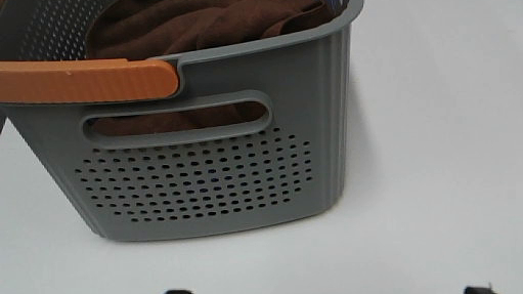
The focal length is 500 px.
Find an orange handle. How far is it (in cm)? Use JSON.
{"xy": [92, 79], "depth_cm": 29.1}
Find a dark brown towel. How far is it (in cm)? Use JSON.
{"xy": [205, 19], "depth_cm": 41.8}
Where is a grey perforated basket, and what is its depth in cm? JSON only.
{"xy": [205, 173], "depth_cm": 37.5}
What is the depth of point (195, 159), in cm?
36.2
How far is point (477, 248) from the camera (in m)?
0.43
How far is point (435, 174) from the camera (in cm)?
48.5
